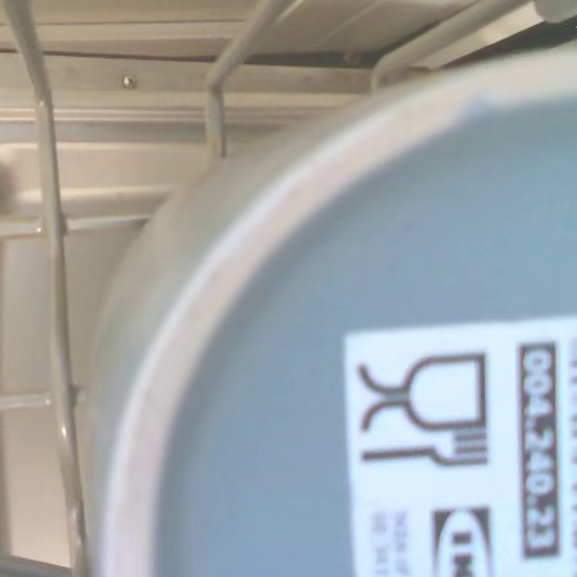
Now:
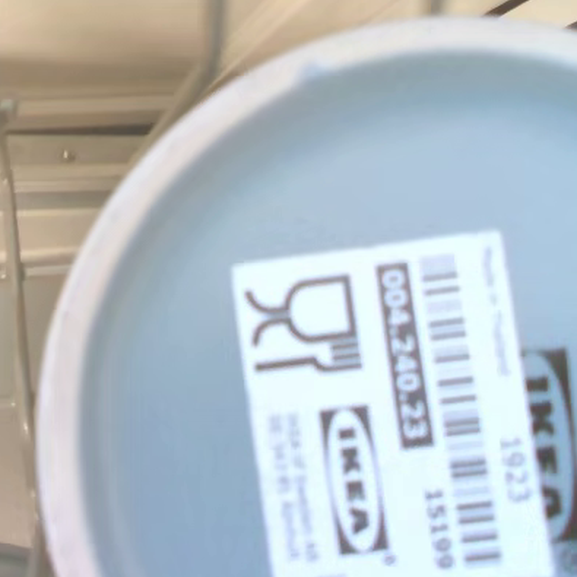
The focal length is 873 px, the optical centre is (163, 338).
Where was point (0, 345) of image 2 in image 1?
[47, 296]
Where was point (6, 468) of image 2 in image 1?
[50, 432]
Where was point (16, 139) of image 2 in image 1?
[72, 61]
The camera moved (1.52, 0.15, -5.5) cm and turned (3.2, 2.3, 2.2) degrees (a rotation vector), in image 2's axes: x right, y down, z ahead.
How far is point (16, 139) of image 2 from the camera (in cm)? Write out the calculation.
Match in image 1: (72, 61)
Lens distortion: small
Corrected for the turn = (72, 61) rotated by (-3.2, -2.3, -2.2) degrees = (29, 117)
Shift in y = 117 - 139 = -22 px
Pixels from centre = 117 - 338 = -221 px
Depth = (focal length · move down - pixels from centre · move ahead) / shift = (873 · 0.15 - (-221) · (-5.5)) / (-22) = (130.95 - 1215.5) / (-22) = -1084.55 / (-22) = 49.3 cm
